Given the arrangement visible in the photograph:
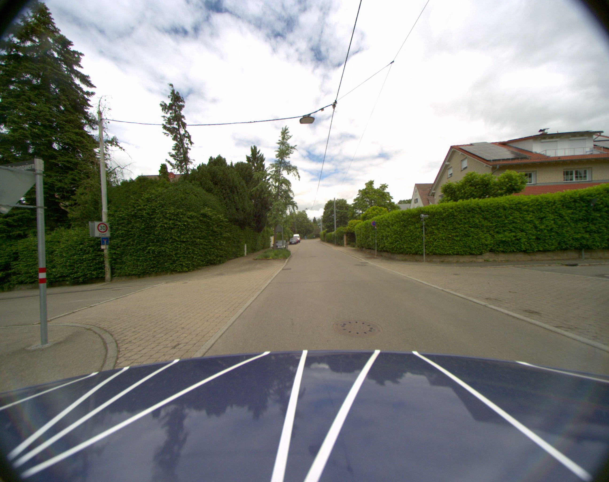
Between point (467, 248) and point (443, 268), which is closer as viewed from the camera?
point (443, 268)

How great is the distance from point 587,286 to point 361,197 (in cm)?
3178

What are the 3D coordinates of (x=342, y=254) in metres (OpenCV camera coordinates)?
(3.56, 1.04, 20.50)

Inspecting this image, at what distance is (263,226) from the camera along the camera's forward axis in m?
25.2

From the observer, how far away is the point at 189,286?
9857mm

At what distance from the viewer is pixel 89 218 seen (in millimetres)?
13311

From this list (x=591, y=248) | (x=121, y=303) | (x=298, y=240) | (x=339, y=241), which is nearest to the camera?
(x=121, y=303)

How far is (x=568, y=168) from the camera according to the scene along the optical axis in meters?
19.3

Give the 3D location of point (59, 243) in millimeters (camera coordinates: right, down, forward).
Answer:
(-14077, 36, 12206)

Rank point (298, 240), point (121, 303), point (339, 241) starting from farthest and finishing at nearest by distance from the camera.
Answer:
point (298, 240), point (339, 241), point (121, 303)

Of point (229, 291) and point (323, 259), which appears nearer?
point (229, 291)

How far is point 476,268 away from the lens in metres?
10.2

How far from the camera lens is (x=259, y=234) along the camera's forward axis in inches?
1023

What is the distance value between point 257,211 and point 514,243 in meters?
20.3

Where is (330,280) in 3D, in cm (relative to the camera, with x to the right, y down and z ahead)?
(99, 145, 844)

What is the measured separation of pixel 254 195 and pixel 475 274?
19.2 meters

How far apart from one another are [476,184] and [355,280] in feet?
33.5

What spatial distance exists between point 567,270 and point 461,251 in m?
3.71

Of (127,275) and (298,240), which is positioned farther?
(298,240)

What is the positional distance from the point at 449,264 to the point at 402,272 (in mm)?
3595

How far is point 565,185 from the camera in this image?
18836 millimetres

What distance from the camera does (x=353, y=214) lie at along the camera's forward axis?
126ft

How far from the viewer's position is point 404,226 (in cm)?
1357
